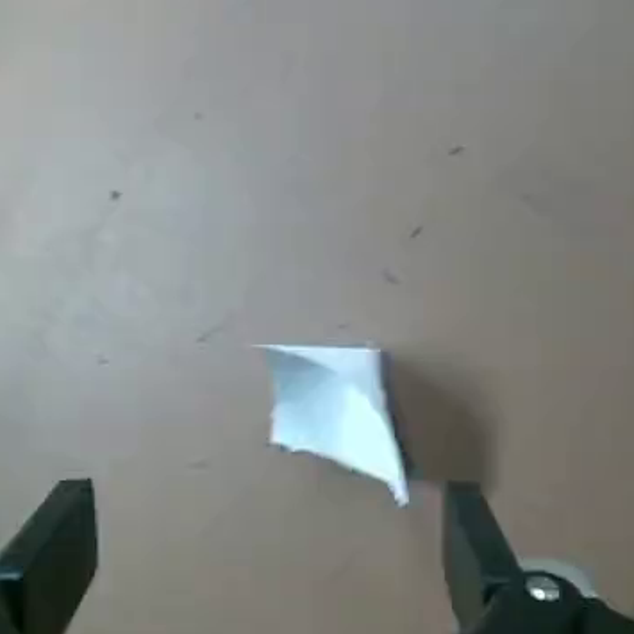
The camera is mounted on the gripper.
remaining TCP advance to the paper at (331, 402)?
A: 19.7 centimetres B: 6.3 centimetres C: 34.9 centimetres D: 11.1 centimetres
D
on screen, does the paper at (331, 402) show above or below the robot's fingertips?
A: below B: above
B
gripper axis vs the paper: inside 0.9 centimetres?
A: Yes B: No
B
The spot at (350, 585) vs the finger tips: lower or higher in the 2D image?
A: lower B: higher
A
